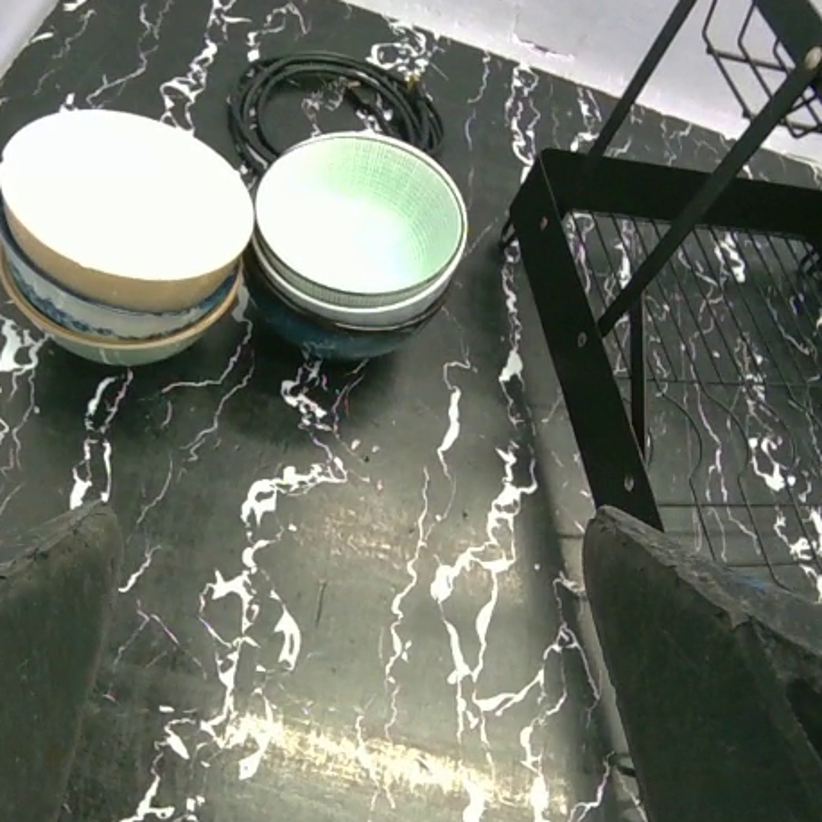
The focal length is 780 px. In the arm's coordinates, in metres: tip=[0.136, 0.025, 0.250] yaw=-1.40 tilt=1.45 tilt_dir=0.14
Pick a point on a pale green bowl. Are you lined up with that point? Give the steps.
Pale green bowl: at (358, 198)
Where the gripper would land if lowered vertically: (220, 748)
Error right in the picture: about 0.037 m
Error up in the picture: about 0.267 m
Picture right, in the arm's axes = (cos(yaw), sin(yaw)) = (cos(-1.40), sin(-1.40)) = (0.170, -0.985)
Picture up, in the arm's axes = (-sin(yaw), cos(yaw)) = (0.985, 0.170)
Move = error right * picture right + error up * picture up = 0.037 * (0.170, -0.985) + 0.267 * (0.985, 0.170) = (0.269, 0.009) m
New position = tip + move = (0.136, 0.025) + (0.269, 0.009) = (0.405, 0.034) m
Length of the move = sqrt(0.269^2 + 0.009^2) = 0.269 m
Lined up (within 0.02 m)? 0.269 >= 0.02, so no
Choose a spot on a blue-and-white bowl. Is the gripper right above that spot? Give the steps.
Blue-and-white bowl: at (99, 320)
Where the gripper would land if lowered vertically: (220, 748)
Error right in the picture: about -0.080 m
Error up in the picture: about 0.166 m
Picture right, in the arm's axes = (cos(yaw), sin(yaw)) = (cos(-1.40), sin(-1.40)) = (0.170, -0.985)
Picture up, in the arm's axes = (-sin(yaw), cos(yaw)) = (0.985, 0.170)
Move = error right * picture right + error up * picture up = -0.080 * (0.170, -0.985) + 0.166 * (0.985, 0.170) = (0.150, 0.107) m
New position = tip + move = (0.136, 0.025) + (0.150, 0.107) = (0.286, 0.132) m
Length of the move = sqrt(0.150^2 + 0.107^2) = 0.184 m
Lined up (within 0.02 m)? 0.184 >= 0.02, so no
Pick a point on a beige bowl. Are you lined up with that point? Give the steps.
Beige bowl: at (131, 212)
Where the gripper would land if lowered vertically: (220, 748)
Error right in the picture: about -0.074 m
Error up in the picture: about 0.214 m
Picture right, in the arm's axes = (cos(yaw), sin(yaw)) = (cos(-1.40), sin(-1.40)) = (0.170, -0.985)
Picture up, in the arm's axes = (-sin(yaw), cos(yaw)) = (0.985, 0.170)
Move = error right * picture right + error up * picture up = -0.074 * (0.170, -0.985) + 0.214 * (0.985, 0.170) = (0.198, 0.109) m
New position = tip + move = (0.136, 0.025) + (0.198, 0.109) = (0.334, 0.134) m
Length of the move = sqrt(0.198^2 + 0.109^2) = 0.226 m
Lined up (within 0.02 m)? 0.226 >= 0.02, so no
